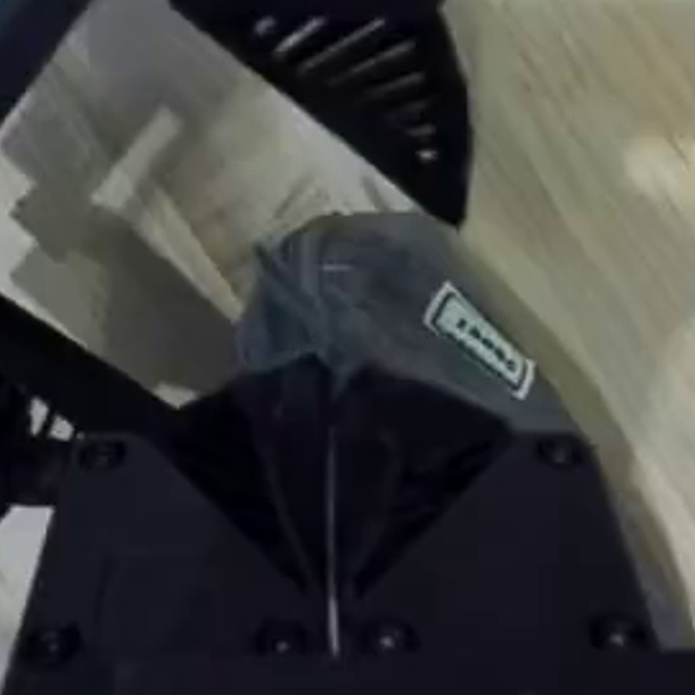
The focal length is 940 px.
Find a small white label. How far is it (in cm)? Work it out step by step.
Position in the image: (457, 324)
Edges: (435, 299), (529, 390)
Apparent size = √((529 - 435)² + (390 - 299)²) = 131 px
Actual size ≈ 3.8 cm
Distance = focal length × actual size / apparent size = 940 × 3.8 / 131 = 27.3 cm
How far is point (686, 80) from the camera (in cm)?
28.8
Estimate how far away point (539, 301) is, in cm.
30.7
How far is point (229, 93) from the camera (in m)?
0.304
